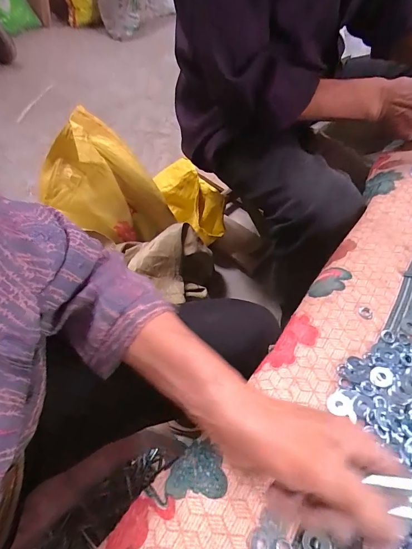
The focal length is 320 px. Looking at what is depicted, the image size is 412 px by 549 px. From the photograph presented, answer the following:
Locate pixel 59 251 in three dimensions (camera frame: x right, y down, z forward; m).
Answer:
(-0.126, -0.020, 0.277)

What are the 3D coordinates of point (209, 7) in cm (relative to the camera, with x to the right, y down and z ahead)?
(0.4, -36.5, 44.1)

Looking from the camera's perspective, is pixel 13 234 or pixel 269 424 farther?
pixel 13 234

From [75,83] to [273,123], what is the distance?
144.6 centimetres

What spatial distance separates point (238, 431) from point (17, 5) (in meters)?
2.505

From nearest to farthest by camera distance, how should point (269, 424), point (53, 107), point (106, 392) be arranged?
point (269, 424) → point (106, 392) → point (53, 107)

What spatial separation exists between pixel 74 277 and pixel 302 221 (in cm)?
33.1

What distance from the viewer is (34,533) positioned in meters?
0.401

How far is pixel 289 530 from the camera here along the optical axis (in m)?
0.248

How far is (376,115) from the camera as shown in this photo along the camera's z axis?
0.537 m

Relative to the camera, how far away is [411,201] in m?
0.453

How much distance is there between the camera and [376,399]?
295 millimetres

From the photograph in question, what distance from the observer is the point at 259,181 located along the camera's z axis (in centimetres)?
54.7

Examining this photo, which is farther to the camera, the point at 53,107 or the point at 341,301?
the point at 53,107

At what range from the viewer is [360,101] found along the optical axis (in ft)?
1.723

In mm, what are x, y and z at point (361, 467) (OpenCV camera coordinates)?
(94, 118, 196)

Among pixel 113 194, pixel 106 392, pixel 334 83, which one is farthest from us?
pixel 113 194

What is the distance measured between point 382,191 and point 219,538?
46.8 cm

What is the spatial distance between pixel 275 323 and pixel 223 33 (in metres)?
0.406

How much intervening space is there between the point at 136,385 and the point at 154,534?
0.198m

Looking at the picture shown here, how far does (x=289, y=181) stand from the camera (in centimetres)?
48.7

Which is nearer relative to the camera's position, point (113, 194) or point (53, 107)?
point (113, 194)

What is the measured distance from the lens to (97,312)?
0.287 metres
